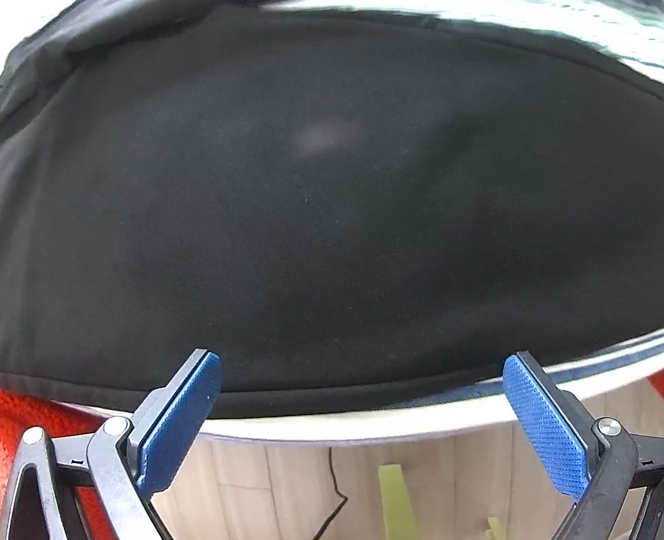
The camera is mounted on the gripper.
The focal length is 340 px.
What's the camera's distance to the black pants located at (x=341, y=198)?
~12.9 centimeters.
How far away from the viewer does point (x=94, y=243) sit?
~13.5 centimeters.
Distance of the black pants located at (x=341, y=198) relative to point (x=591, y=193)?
~11.4 centimeters.
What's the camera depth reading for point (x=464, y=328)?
~11.8 centimeters.
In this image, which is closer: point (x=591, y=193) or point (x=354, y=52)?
Point (x=591, y=193).
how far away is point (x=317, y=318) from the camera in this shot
~12.3 centimeters.
